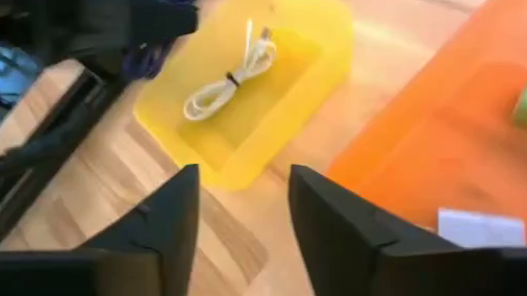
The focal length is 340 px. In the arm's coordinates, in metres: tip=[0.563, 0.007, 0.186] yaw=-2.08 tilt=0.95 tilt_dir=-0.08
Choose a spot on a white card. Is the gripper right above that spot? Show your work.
White card: at (480, 227)
Spot straight below the gripper: (356, 250)
Gap right in the image ≈ 0.077 m
Gap up in the image ≈ 0.005 m
Image right, in the arm's axes = (cos(yaw), sin(yaw)) = (cos(-2.08), sin(-2.08)) = (-0.487, -0.873)
Image up, in the arm's axes = (-sin(yaw), cos(yaw)) = (0.873, -0.487)
Move = gap right × image right + gap up × image up = 0.077 × (-0.487, -0.873) + 0.005 × (0.873, -0.487) = (-0.033, -0.070) m
Goal = tip + move = (0.563, 0.007) + (-0.033, -0.070) = (0.530, -0.063) m
Length of the move = √((-0.033)² + (-0.070)²) = 0.077 m
Lined up (within 0.02 m)? 0.077 ≥ 0.02, so no
